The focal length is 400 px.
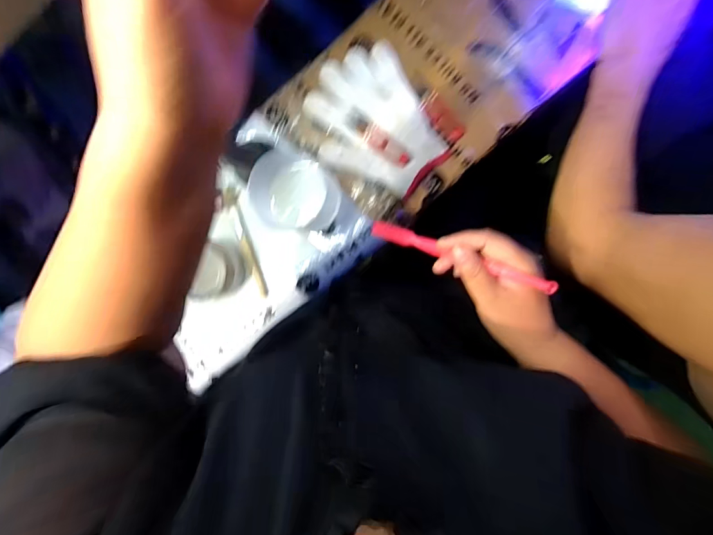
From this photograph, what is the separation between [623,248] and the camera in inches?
14.39

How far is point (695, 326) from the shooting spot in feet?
1.025

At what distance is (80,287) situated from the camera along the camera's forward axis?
0.811 feet

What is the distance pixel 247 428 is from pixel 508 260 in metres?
0.246

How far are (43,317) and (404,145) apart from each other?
0.421m

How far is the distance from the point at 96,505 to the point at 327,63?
0.526 m

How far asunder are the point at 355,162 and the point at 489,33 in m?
0.233

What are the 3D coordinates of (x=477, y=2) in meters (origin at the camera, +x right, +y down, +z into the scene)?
(0.154, -0.336, 0.510)

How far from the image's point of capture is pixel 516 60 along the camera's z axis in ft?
1.670

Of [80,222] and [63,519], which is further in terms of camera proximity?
[80,222]

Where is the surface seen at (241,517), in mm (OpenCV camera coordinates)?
(-56, 123, 198)

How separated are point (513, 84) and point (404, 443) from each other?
0.459 metres

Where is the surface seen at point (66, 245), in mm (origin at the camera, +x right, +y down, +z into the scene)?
(-171, -13, 238)

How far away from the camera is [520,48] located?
0.508 m

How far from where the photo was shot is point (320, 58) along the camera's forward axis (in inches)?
21.50

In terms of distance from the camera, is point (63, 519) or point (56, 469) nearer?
point (63, 519)

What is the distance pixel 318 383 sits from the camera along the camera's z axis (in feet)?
0.873

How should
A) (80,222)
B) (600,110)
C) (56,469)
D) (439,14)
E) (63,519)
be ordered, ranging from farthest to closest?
(439,14) → (600,110) → (80,222) → (56,469) → (63,519)

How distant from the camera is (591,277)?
40.3 centimetres

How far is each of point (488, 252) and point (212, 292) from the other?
0.355m

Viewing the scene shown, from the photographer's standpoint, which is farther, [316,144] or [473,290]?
[316,144]

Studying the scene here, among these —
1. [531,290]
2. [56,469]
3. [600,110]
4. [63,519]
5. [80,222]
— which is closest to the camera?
[63,519]

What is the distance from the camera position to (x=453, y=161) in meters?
0.523
